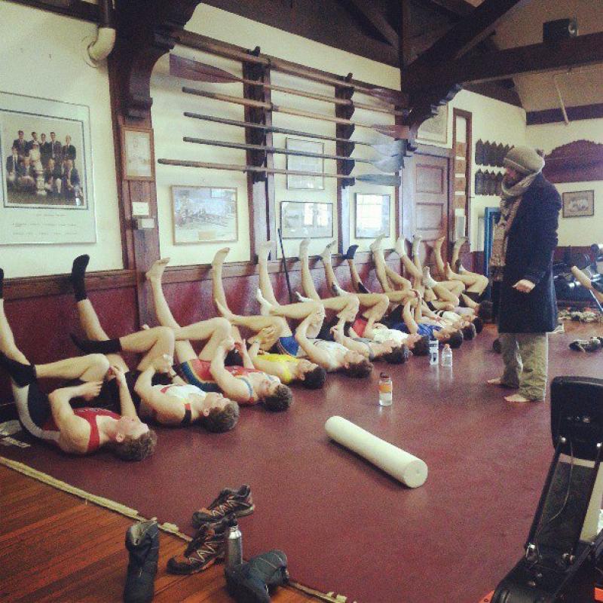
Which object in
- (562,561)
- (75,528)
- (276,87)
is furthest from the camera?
(276,87)

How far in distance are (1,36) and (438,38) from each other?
6.08 m

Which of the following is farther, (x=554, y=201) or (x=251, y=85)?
(x=251, y=85)

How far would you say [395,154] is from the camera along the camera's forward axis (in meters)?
7.15

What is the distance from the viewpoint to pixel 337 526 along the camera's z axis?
2.46 meters

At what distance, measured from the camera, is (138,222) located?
4625 mm

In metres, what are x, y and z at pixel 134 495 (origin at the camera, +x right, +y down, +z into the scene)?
(-0.79, 0.92, 2.76)

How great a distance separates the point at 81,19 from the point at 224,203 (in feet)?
6.07

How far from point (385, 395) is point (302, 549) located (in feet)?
6.47

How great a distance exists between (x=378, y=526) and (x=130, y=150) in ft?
11.3

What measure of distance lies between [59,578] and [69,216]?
2830mm

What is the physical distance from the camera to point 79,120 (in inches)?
169

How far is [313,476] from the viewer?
297cm

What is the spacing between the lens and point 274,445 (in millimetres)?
3422

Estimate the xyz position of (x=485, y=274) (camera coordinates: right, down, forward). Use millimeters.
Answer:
(2982, -433, 9391)

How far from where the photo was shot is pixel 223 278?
17.6 ft

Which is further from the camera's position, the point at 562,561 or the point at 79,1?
the point at 79,1

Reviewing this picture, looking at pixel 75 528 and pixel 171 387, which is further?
pixel 171 387

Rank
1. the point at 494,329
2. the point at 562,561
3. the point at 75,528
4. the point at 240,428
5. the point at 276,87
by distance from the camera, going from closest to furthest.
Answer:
the point at 562,561
the point at 75,528
the point at 240,428
the point at 276,87
the point at 494,329

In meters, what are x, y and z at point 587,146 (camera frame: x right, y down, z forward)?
(4.75, -2.57, 9.64)

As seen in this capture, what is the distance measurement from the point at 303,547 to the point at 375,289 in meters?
5.17

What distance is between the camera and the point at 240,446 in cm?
340

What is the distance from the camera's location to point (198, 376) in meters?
4.21
